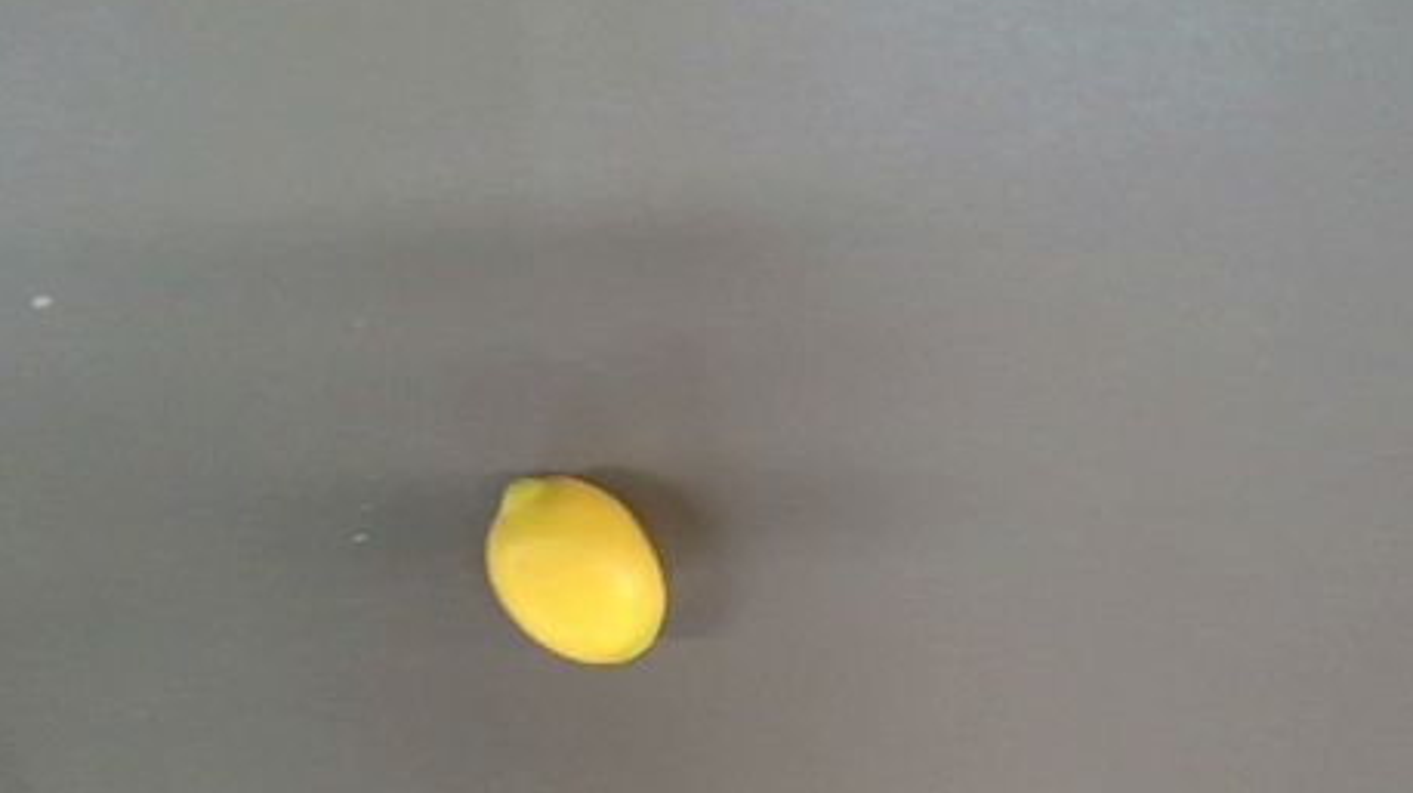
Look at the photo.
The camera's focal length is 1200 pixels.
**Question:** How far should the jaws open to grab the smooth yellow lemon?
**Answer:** 70 millimetres.

